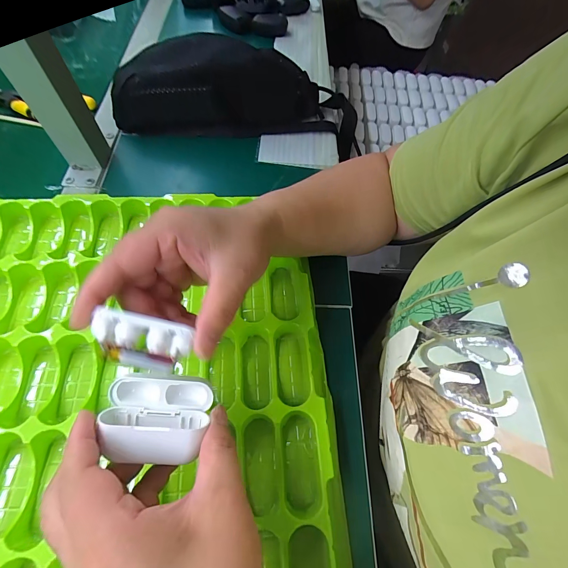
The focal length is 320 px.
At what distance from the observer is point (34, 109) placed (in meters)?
0.334

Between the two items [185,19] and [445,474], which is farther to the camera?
[185,19]

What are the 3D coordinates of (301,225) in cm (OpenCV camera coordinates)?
(1.5, -4.9, 26.9)

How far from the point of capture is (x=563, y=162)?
17.8cm

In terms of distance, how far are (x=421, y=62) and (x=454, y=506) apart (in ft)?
3.810

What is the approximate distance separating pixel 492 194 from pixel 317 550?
293 mm

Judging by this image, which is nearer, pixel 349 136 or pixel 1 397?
pixel 1 397

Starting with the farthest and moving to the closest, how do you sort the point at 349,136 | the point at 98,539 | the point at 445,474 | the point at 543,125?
the point at 349,136, the point at 445,474, the point at 543,125, the point at 98,539

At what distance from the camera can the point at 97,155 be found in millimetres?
385

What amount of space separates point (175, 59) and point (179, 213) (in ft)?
1.020

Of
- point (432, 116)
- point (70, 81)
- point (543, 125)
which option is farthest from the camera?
point (432, 116)

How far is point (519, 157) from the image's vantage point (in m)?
0.198

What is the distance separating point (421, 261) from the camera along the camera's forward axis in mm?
278

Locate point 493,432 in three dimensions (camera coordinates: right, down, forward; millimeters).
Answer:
(125, 89, 189)

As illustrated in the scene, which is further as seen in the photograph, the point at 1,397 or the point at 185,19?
the point at 185,19

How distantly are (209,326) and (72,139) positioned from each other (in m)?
0.322

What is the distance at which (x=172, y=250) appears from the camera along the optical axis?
0.656ft

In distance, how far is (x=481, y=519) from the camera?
6.86 inches

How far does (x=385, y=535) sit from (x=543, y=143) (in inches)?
15.15

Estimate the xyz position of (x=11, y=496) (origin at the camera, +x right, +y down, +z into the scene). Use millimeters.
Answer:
(-207, 161, 241)

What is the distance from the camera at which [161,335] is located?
0.190 metres

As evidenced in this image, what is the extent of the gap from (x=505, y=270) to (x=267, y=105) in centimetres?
38.2

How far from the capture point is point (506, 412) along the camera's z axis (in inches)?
7.39
